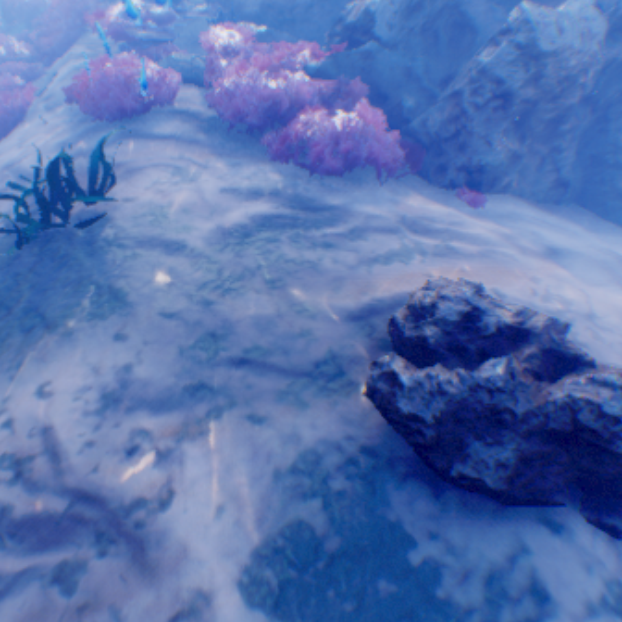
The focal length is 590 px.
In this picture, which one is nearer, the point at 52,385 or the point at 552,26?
the point at 52,385

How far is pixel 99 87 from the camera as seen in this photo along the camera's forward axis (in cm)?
812

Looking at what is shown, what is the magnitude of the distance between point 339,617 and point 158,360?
2.30 metres

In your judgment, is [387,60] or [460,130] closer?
[460,130]

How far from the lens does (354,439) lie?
4.56 meters

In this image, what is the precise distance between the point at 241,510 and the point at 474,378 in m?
1.81

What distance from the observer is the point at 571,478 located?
178 inches

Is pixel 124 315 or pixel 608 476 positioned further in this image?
pixel 124 315

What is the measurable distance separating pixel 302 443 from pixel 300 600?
3.40 feet

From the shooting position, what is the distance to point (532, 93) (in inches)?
330

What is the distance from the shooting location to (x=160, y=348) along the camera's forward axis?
16.3ft

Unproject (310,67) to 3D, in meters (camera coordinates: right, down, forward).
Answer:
(-0.08, -3.65, 8.87)

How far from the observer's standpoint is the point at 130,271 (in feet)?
18.7

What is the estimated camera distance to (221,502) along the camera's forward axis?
4.20 m

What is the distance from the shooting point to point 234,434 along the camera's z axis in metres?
4.48

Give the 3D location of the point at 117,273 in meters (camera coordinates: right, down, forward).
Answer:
(-1.95, -0.38, 5.65)

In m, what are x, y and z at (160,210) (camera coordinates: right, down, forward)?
(-1.79, -1.18, 6.66)

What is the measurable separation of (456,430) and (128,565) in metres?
2.40

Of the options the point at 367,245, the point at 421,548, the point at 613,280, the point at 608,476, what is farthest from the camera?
the point at 613,280

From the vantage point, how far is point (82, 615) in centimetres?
379

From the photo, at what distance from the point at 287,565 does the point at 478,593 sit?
1.21 meters

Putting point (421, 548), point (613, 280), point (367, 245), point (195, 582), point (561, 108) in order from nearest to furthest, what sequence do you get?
point (195, 582), point (421, 548), point (367, 245), point (613, 280), point (561, 108)

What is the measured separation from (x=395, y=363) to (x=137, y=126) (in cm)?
592
